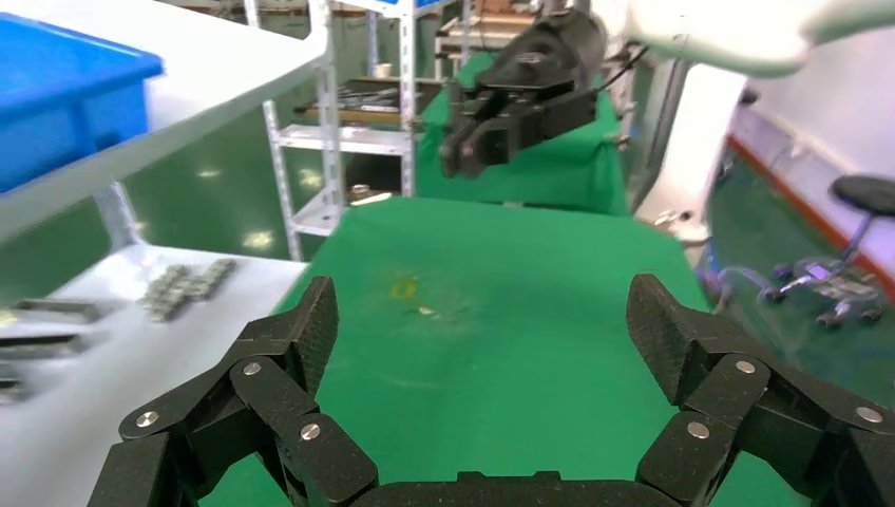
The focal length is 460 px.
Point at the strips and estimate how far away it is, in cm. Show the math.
Pixel: (185, 288)
Endpoints: (145, 306), (230, 259)
Apparent size = √((230 - 145)² + (306 - 259)²) = 97 px
Real size ≈ 15.2 cm
Distance from the camera = focal length × real size / apparent size = 460 × 15.2 / 97 = 72.1 cm
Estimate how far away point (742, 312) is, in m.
1.995
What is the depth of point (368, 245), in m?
0.767
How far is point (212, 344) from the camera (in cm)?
66.3
